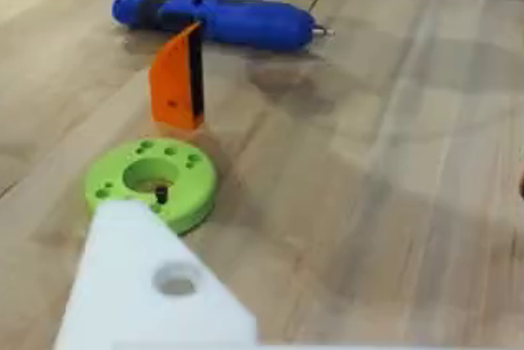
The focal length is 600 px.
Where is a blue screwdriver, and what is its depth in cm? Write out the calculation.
Pixel: (247, 22)
Opposite edges: (114, 3), (319, 32)
Span in pixels = sqrt((319 - 114)**2 + (32 - 3)**2) = 207 px
True span ~ 21.0 cm
Distance = focal length * true span / span in pixels = 600 * 21.0 / 207 = 60.9 cm
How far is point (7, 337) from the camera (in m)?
0.326
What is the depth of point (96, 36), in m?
0.612
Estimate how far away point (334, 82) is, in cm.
54.7
